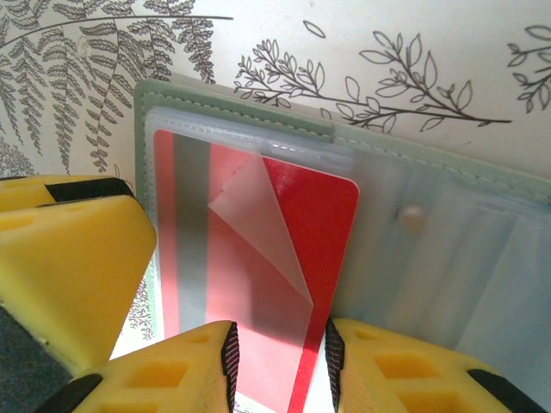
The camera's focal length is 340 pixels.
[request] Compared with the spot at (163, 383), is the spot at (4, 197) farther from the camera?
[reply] Yes
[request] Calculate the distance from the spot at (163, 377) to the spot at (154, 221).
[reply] 52 mm
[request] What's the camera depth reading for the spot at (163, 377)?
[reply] 71 mm
